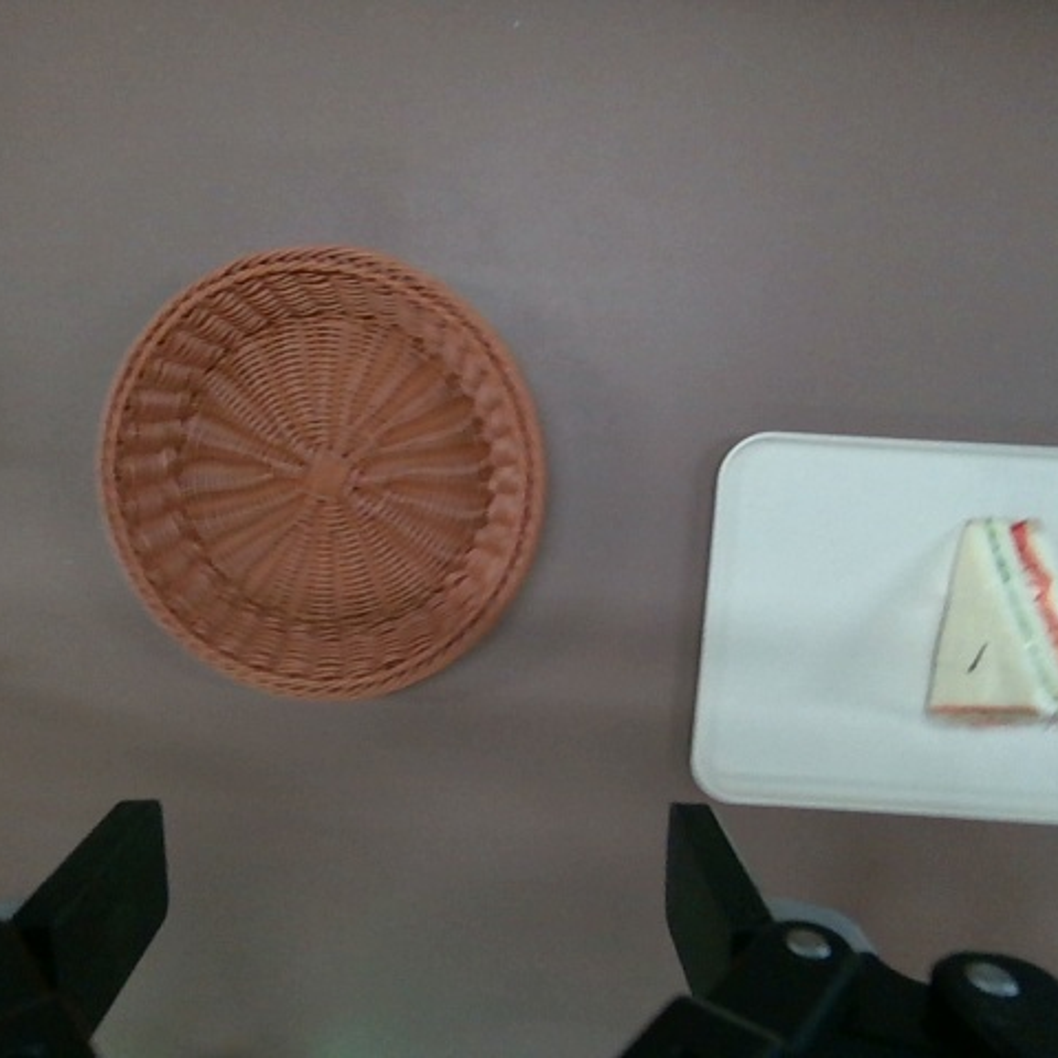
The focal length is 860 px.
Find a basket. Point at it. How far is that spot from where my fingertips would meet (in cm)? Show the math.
Where the fingertips would meet: at (423, 814), depth ≈ 16.3 cm
Basket: at (320, 457), depth ≈ 59.0 cm
Ahead = object depth − fingertip depth = 59.0 − 16.3 = 42.7 cm
Right of the fingertips ≈ -10.2 cm
Down from the fingertips ≈ -11.0 cm
Total distance = √(ahead² + right² + down²) = √(42.7² + (-10.2)² + (-11.0)²) = 45.3 cm
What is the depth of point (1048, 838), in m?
0.62
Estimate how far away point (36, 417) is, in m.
0.61
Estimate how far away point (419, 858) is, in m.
0.65
